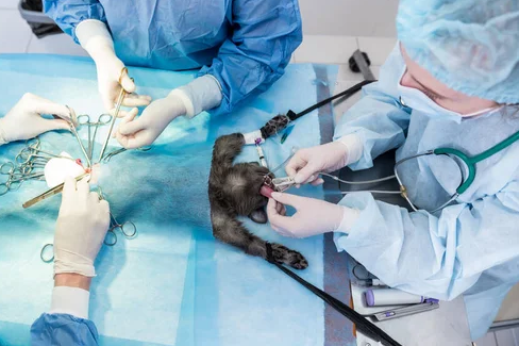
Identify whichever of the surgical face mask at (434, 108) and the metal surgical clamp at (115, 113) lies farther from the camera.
the metal surgical clamp

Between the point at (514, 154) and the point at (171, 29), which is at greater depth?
the point at (171, 29)

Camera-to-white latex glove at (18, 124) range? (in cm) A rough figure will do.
about 107 cm

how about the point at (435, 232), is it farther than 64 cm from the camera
yes

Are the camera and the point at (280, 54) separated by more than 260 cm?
no

